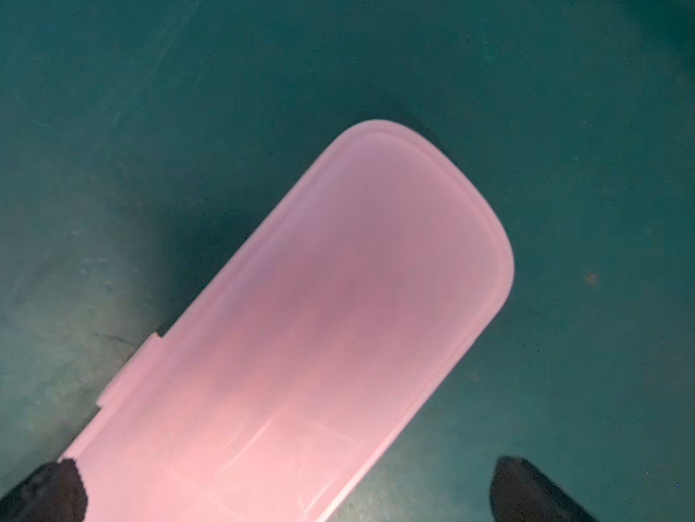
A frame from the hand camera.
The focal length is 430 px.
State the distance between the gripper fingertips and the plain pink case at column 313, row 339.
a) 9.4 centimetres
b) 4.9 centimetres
b) 4.9 centimetres
